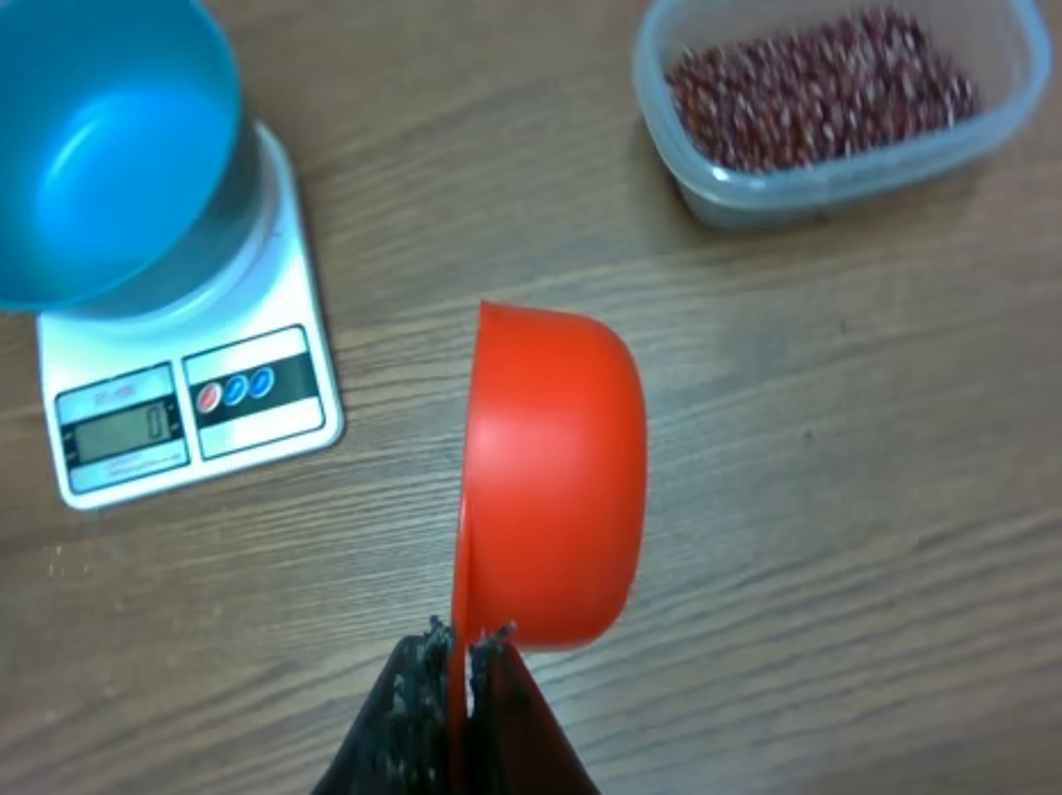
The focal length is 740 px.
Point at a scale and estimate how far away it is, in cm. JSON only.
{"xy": [190, 388], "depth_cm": 38.2}
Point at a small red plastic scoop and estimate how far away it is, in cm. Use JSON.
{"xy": [554, 470], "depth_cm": 11.2}
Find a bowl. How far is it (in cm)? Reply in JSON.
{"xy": [990, 33], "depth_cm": 32.1}
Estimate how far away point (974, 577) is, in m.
0.329
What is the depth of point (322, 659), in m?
0.362
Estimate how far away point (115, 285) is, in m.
0.306
